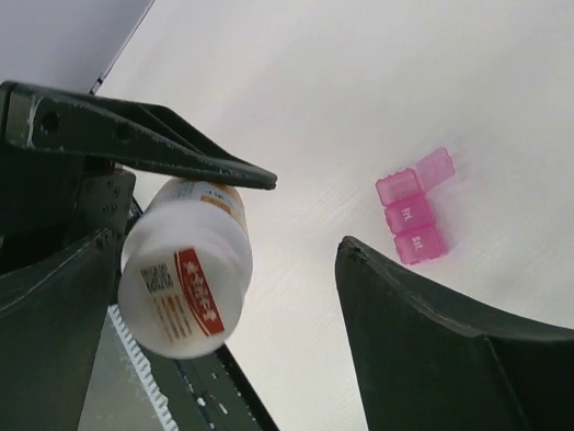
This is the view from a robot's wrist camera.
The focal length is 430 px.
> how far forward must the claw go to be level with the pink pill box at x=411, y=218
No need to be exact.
That'd be 15 centimetres.
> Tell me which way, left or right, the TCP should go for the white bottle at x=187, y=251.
That's left.
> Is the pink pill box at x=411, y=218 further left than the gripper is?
No.
